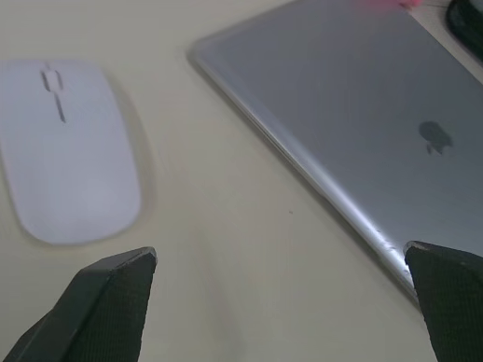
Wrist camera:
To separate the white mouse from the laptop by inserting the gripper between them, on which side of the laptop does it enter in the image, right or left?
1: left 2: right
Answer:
1
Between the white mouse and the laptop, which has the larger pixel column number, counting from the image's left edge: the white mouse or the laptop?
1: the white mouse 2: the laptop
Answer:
2
